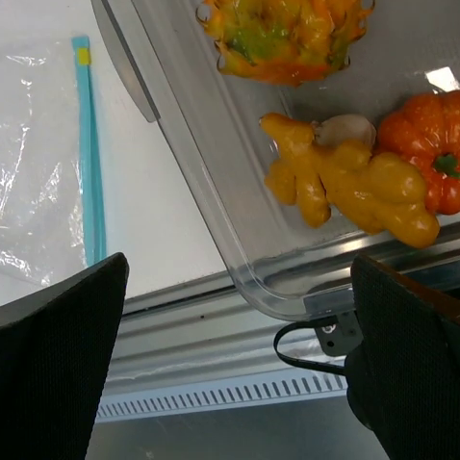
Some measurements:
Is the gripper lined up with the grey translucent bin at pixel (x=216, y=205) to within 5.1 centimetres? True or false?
false
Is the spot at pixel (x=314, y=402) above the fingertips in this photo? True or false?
False.
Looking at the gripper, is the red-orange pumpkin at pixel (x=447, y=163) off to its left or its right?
For the red-orange pumpkin at pixel (x=447, y=163), it's right.
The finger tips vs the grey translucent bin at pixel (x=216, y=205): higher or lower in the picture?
The finger tips are lower in the picture.
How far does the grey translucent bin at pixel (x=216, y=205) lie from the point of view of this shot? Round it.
Its depth is about 26 centimetres.
